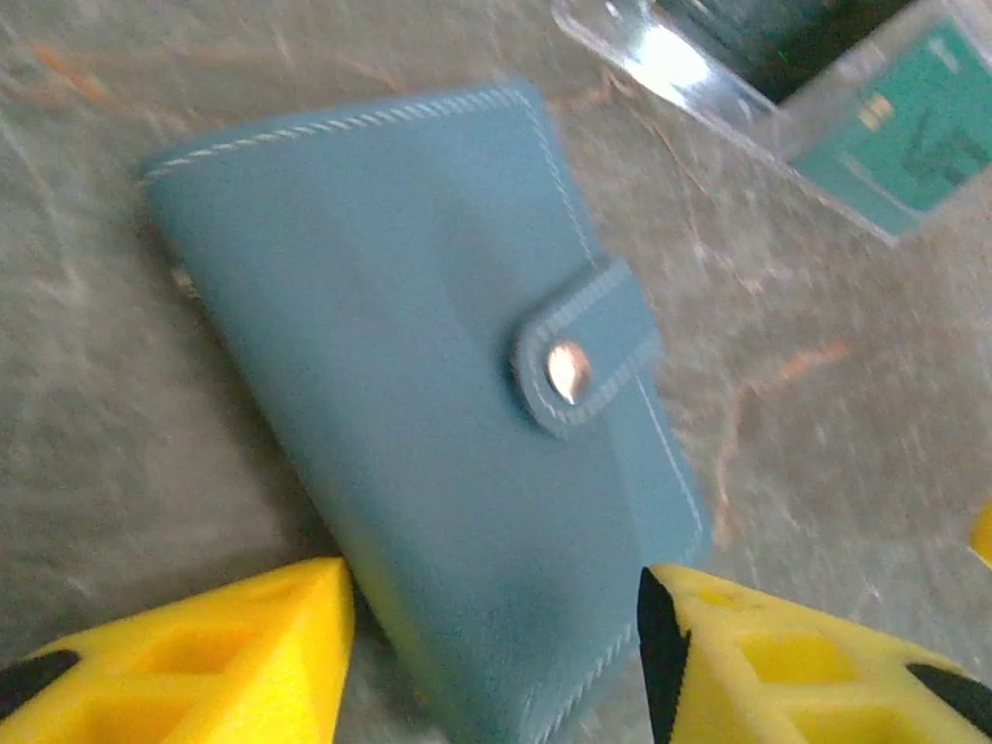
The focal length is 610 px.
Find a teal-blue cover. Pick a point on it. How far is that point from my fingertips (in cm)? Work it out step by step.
Where the fingertips would meet: pixel (496, 599), depth: about 9.4 cm
Teal-blue cover: pixel (391, 259), depth: about 9.2 cm
Forward = object depth - fingertip depth = 9.2 - 9.4 = -0.2 cm
Right of the fingertips: about -1.6 cm
Down from the fingertips: about -5.2 cm
Distance = sqrt(forward^2 + right^2 + down^2) = sqrt((-0.2)^2 + (-1.6)^2 + (-5.2)^2) = 5.4 cm
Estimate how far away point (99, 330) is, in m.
0.085
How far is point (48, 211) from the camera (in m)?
0.083
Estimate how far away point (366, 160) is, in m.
0.092
